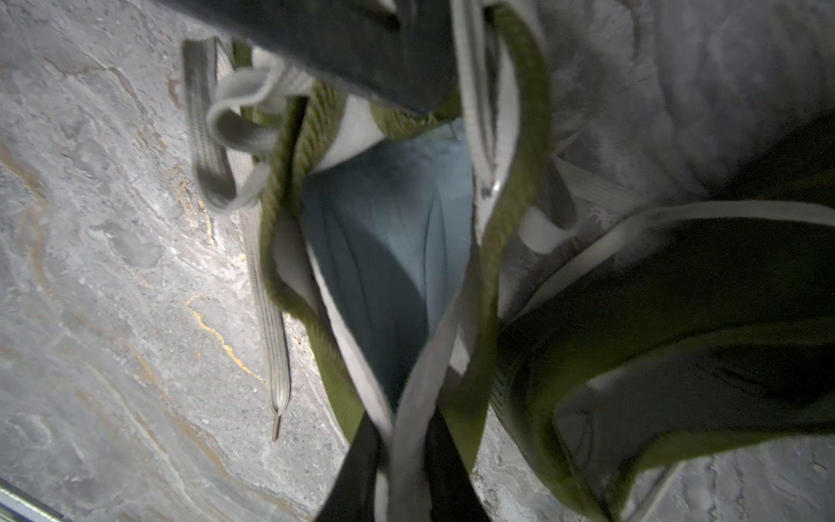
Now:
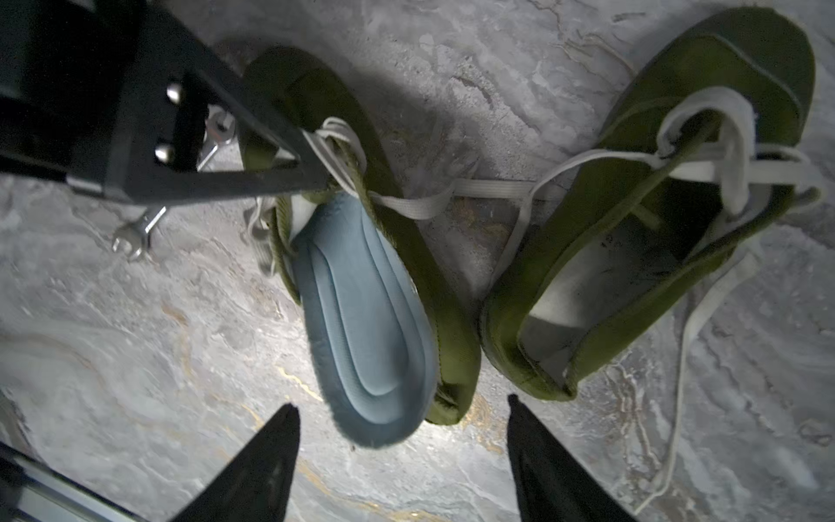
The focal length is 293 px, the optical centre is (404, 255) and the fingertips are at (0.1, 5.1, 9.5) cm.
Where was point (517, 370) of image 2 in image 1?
[548, 461]
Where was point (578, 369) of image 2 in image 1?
[626, 485]
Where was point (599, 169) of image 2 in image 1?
[804, 248]
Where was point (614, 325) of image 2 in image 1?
[689, 443]
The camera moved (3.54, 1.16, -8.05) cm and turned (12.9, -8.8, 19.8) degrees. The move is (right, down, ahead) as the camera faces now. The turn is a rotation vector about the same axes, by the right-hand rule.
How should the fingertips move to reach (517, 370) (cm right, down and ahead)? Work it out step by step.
Match in image 1: (548, 461)
Lens distortion: small
With the camera's turn undone = (548, 461) rotated by (-12.9, 8.8, -19.8) degrees = (748, 518)
Shift in x = 748 - 517 = 231 px
Pixels from centre = 748 - 404 = 344 px
Depth = (focal length * move right - pixels from centre * move ahead) / shift = (293 * 3.54 - 344 * (-8.05)) / 231 = (1037.22 - (-2769.2)) / 231 = 3806.42 / 231 = 16.5 cm
Right of the camera ~ 6.4 cm
Down from the camera ~ 6.1 cm
Offset = (right, down, depth) - fingertips = (6.4, 6.1, 16.5) - (0.1, 5.1, 9.5) = (6.3, 1.0, 7.0) cm
Between the fingers? no
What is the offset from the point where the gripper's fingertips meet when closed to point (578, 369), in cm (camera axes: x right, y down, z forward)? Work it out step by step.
Match in image 1: (626, 485)
Lens distortion: small
With the camera's turn undone = (626, 485) rotated by (-12.9, 8.8, -19.8) degrees = (890, 529)
Shift in x = 890 - 578 = 312 px
Pixels from centre = 890 - 404 = 486 px
Depth = (focal length * move right - pixels from centre * move ahead) / shift = (293 * 3.54 - 486 * (-8.05)) / 312 = (1037.22 - (-3912.3)) / 312 = 4949.52 / 312 = 15.9 cm
Right of the camera ~ 9.5 cm
Down from the camera ~ 5.8 cm
Offset = (right, down, depth) - fingertips = (9.5, 5.8, 15.9) - (0.1, 5.1, 9.5) = (9.4, 0.7, 6.4) cm
Between the fingers? no
